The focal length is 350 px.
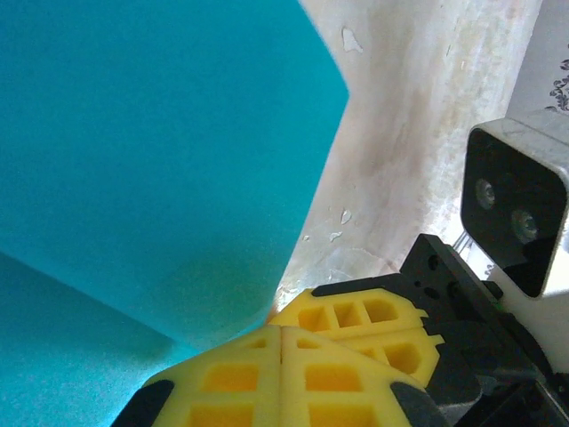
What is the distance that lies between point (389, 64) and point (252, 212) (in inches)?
3.61

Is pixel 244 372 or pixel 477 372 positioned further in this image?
pixel 477 372

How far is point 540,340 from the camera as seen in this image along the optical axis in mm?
117

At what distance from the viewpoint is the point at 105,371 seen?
7.9 cm

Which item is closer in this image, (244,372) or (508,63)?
(244,372)

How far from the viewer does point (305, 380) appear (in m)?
0.066

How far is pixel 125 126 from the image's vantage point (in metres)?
0.065

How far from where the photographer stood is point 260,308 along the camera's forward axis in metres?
0.124

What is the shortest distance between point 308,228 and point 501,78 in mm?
342

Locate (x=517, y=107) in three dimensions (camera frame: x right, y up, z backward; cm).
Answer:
(34.3, 15.7, -49.6)

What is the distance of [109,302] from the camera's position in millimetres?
74

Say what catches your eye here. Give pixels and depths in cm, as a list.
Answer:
- folded blue paper [151,160]: 7.1 cm

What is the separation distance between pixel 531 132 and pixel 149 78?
0.097 meters

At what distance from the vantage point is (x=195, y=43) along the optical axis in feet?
0.231

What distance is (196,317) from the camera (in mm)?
98

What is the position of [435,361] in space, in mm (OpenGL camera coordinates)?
(46, -43, -102)

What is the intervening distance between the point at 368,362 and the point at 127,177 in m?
0.061

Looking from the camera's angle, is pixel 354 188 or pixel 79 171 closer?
pixel 79 171
